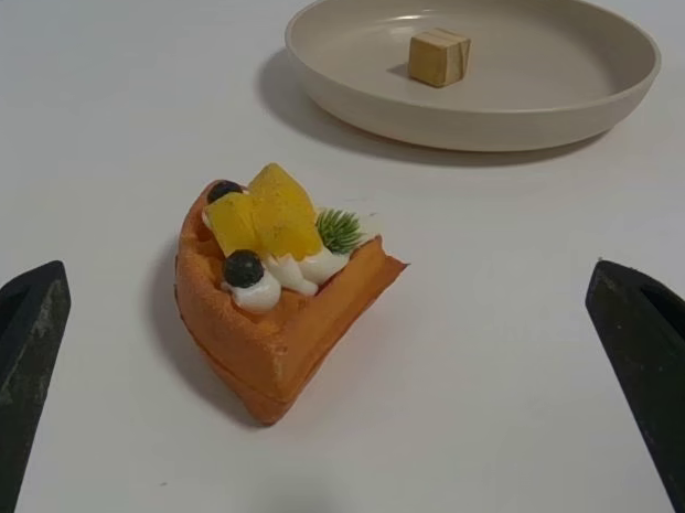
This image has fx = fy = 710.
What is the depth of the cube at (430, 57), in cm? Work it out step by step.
Real size ~ 3.5 cm
Edge pixels: (409, 54), (467, 63)
Size in pixels = sqrt((467 - 409)**2 + (63 - 54)**2) = 59 px
Depth = focal length * real size / size in pixels = 710 * 3.5 / 59 = 42.1 cm
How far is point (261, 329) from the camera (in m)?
0.216
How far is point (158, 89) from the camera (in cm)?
44.3
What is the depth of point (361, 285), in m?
0.244
